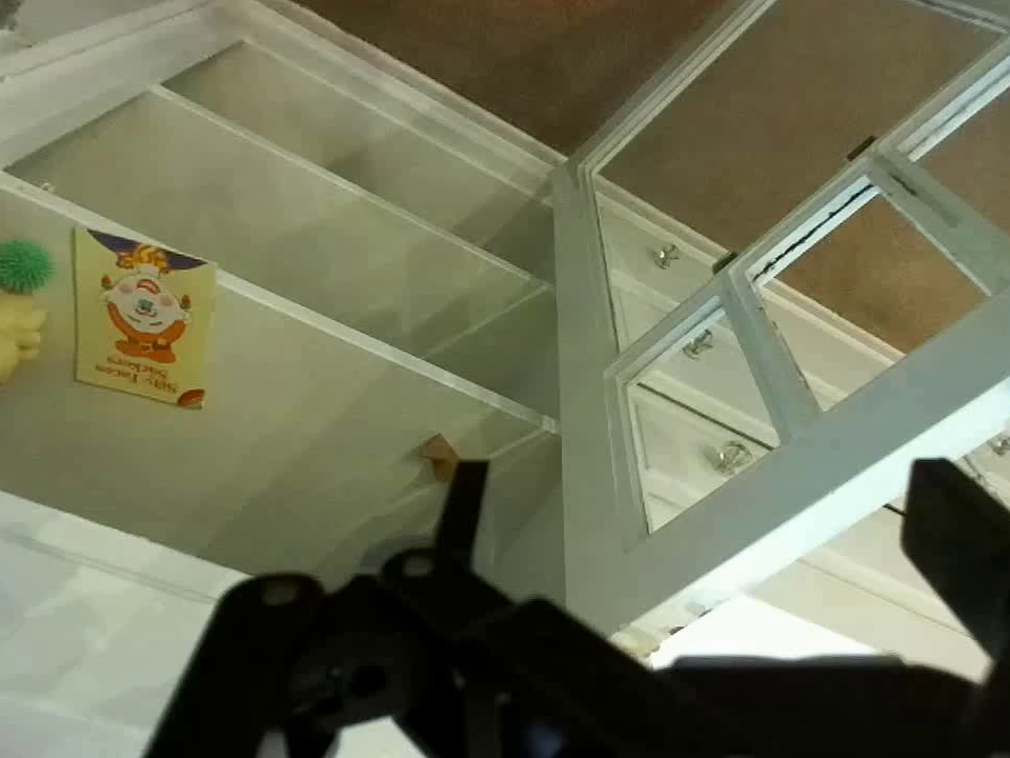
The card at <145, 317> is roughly 10.7 centimetres across.
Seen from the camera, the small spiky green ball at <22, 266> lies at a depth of 58.8 centimetres.
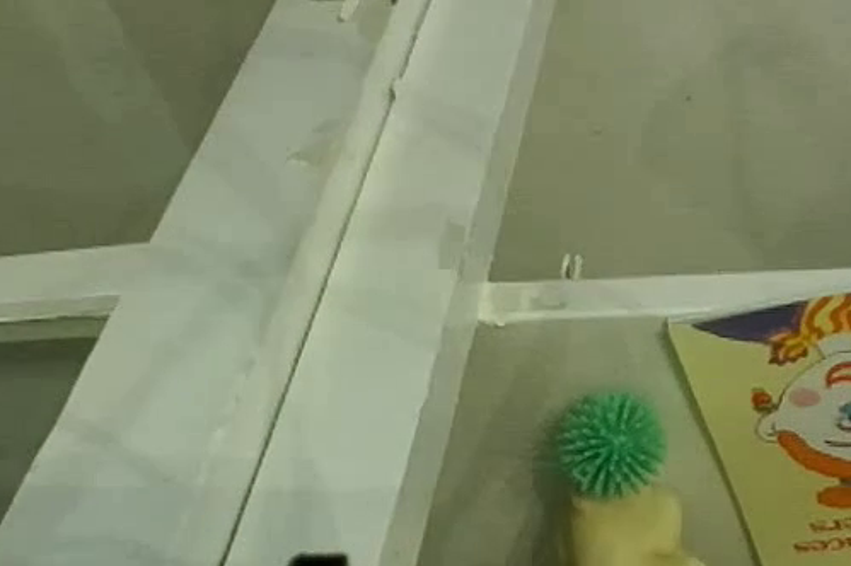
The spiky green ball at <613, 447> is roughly 4.2 centimetres across.
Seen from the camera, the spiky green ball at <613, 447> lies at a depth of 43.9 centimetres.
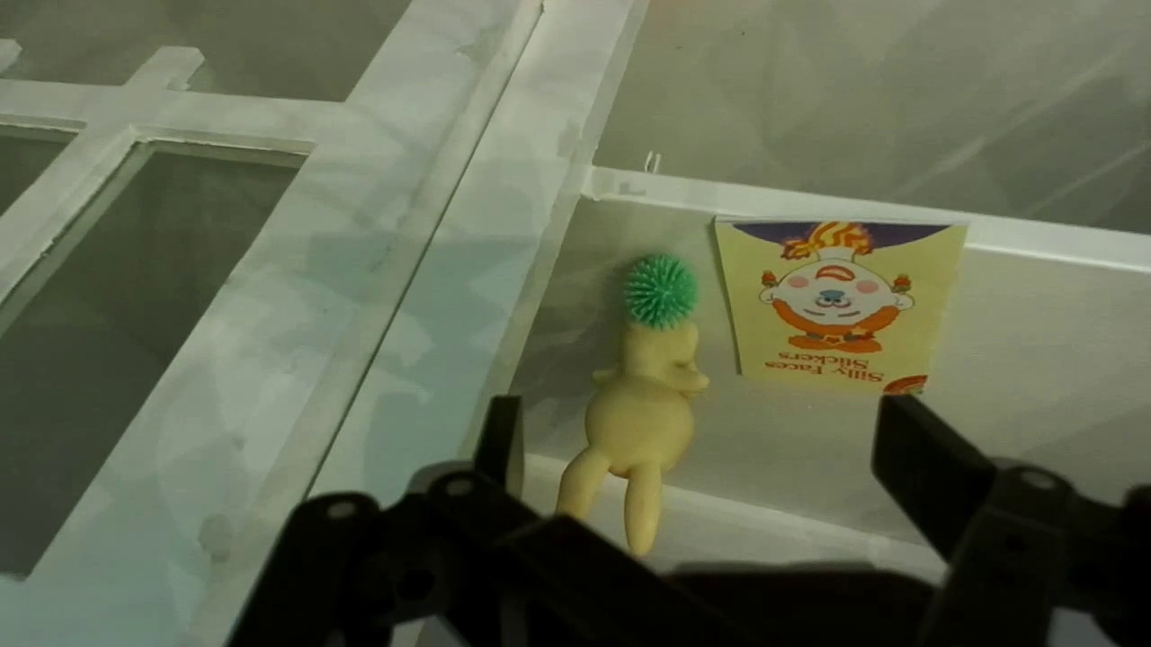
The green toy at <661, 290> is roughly 3.8 centimetres across.
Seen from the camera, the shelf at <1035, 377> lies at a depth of 34.1 centimetres.
